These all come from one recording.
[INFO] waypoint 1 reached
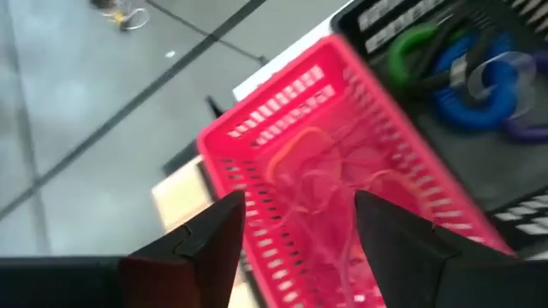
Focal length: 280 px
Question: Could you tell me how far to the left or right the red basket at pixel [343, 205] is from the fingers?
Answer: 3.8 centimetres right

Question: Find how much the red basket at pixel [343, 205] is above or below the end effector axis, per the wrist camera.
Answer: 4.6 centimetres down

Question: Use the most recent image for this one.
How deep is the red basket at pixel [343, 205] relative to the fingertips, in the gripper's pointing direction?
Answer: 7.9 centimetres

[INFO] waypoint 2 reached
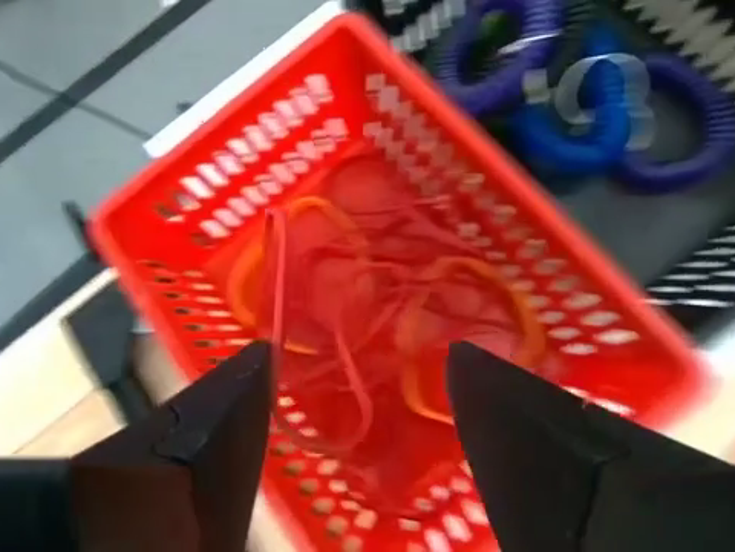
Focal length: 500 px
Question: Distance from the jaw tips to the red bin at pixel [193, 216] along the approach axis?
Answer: 8.8 centimetres

